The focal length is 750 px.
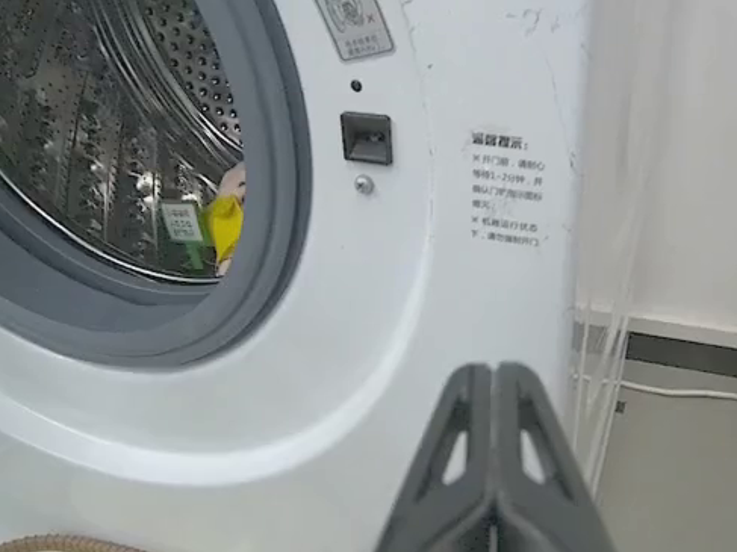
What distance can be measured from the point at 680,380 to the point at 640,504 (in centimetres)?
21.1

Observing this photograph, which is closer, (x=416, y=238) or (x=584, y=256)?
(x=584, y=256)

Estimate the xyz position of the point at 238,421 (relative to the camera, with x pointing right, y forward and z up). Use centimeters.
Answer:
(-8.0, 47.3, -9.1)

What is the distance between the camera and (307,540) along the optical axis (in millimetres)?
475

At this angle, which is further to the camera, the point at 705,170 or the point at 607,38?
the point at 705,170

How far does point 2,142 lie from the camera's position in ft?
1.937

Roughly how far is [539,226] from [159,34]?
0.413 metres

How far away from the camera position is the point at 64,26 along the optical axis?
58.2 centimetres

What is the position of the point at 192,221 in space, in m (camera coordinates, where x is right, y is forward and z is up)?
(-0.137, 0.619, 0.042)

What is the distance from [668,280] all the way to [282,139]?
2.097ft

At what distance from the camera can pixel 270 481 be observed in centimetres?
45.6

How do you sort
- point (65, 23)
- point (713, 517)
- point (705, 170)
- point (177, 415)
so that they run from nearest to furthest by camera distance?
1. point (177, 415)
2. point (65, 23)
3. point (713, 517)
4. point (705, 170)

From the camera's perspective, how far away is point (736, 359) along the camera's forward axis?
33.52 inches

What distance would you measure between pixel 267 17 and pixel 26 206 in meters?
0.333

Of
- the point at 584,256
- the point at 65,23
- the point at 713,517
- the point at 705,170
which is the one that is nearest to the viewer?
the point at 584,256

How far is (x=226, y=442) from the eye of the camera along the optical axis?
0.487m

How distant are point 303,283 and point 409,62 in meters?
0.134

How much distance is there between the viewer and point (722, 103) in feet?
2.425

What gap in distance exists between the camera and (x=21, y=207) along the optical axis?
0.583 meters

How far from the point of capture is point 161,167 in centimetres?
63.5

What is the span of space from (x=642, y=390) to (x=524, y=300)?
62.9 centimetres

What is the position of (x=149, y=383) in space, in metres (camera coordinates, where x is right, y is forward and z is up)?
(-0.138, 0.492, -0.069)

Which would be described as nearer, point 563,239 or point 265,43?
point 563,239
